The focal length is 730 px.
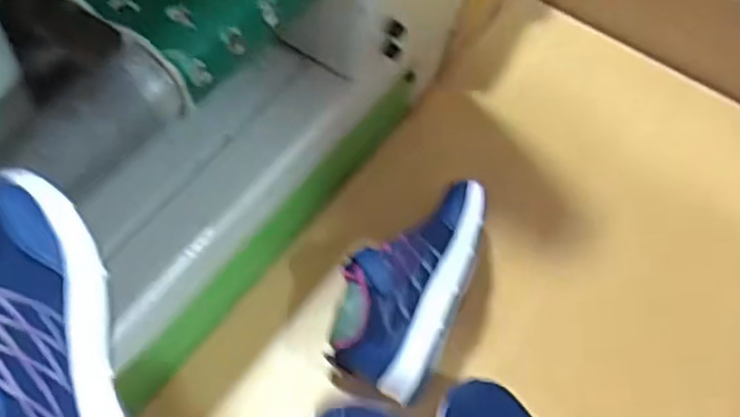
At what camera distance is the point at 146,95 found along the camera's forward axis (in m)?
0.434

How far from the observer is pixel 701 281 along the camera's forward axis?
0.645m

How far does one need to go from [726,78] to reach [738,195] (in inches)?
4.84

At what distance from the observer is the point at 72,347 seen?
11.37 inches

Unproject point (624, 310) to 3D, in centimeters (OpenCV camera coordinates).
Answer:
(21.6, 8.8, 64.4)

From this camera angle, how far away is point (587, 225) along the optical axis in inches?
26.52

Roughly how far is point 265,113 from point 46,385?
335 mm

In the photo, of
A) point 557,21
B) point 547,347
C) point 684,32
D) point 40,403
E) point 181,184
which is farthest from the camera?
point 557,21

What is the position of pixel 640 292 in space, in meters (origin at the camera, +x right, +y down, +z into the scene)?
(0.231, 0.073, 0.648)

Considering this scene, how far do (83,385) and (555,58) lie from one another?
616mm

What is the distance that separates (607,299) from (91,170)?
44.1cm

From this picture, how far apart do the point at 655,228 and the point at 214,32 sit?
425mm

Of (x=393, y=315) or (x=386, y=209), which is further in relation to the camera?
(x=386, y=209)

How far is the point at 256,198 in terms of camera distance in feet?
1.731

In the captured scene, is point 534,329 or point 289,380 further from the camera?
point 534,329

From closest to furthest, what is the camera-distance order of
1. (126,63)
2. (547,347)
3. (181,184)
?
1. (126,63)
2. (181,184)
3. (547,347)

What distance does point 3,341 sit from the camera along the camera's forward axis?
10.58 inches

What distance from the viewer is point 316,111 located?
569 millimetres

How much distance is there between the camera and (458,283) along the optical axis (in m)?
0.563

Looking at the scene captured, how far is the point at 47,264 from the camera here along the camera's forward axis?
0.298 metres

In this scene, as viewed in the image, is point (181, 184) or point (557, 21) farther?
point (557, 21)

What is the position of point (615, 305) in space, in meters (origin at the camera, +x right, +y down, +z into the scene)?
(0.209, 0.084, 0.645)

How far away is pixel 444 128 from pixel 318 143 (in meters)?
0.193
